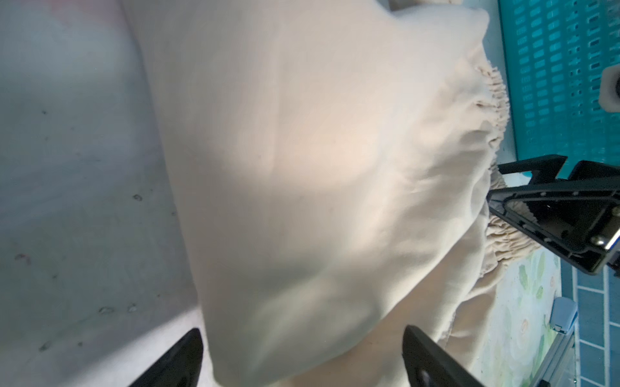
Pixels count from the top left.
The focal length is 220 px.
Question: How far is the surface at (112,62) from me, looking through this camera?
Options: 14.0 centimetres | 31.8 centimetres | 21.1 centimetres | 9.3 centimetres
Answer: 9.3 centimetres

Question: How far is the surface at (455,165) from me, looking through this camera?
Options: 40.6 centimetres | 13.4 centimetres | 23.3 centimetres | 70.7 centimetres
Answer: 13.4 centimetres

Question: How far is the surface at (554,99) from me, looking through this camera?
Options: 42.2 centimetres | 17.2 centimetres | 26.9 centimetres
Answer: 26.9 centimetres

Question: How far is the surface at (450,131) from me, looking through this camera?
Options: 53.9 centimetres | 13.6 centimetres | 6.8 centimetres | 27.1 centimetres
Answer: 13.6 centimetres

